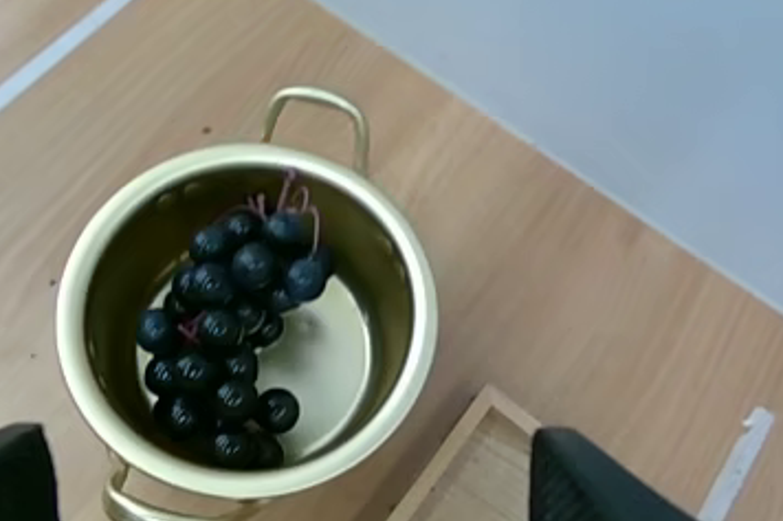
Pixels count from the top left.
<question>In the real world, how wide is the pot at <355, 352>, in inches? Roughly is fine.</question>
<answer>6</answer>
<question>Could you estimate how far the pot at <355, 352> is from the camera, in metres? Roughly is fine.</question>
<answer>0.43</answer>
